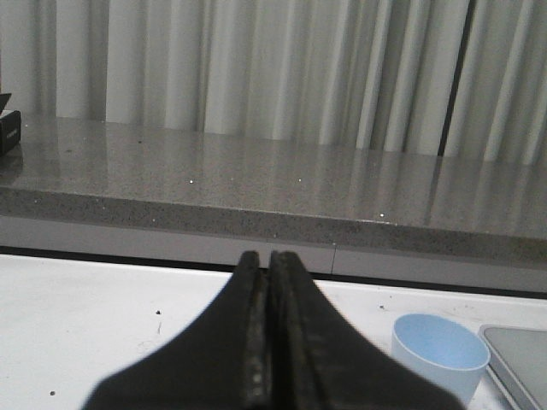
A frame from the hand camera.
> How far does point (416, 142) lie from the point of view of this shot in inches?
42.8
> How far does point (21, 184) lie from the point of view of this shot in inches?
22.8
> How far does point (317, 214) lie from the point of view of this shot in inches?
23.0
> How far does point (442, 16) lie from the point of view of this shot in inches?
38.9
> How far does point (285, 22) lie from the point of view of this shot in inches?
40.0
